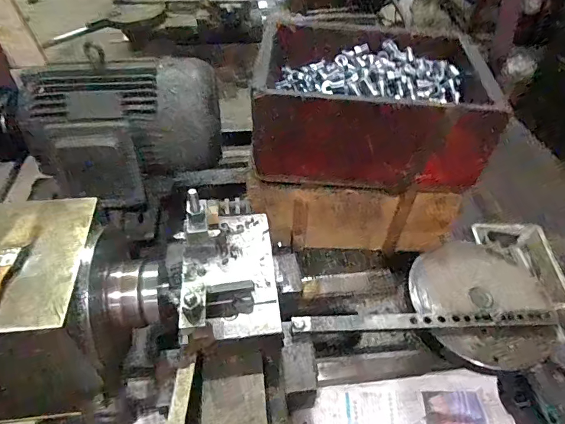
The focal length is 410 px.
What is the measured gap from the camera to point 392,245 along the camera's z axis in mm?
752

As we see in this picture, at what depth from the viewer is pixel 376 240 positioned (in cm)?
74.7

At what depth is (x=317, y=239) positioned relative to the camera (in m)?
0.743

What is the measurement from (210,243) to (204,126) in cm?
22.3

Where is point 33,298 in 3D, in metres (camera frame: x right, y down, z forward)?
(-0.221, 0.077, 0.361)

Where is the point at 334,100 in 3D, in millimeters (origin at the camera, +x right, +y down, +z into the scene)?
(72, -155, 564)

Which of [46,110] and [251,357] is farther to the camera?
[46,110]

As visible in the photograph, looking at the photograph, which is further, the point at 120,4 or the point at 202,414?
the point at 120,4

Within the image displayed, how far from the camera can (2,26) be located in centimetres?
76.3

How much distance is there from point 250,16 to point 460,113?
2.644 ft

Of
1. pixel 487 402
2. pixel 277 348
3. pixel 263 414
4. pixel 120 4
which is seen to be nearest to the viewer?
pixel 263 414

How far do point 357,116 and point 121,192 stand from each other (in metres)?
0.367

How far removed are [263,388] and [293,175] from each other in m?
0.323

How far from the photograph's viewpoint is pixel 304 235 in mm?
732

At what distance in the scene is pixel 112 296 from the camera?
41.5 centimetres

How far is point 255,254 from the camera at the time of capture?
521mm

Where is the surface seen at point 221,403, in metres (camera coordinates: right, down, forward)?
(-0.066, 0.204, 0.435)

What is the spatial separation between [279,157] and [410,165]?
0.645ft

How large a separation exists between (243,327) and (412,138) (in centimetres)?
35.2

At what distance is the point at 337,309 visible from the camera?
576mm

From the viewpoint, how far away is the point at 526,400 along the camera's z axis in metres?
0.584

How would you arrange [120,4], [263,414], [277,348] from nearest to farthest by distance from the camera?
[263,414] → [277,348] → [120,4]

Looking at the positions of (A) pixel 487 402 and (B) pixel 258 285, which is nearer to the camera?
(B) pixel 258 285
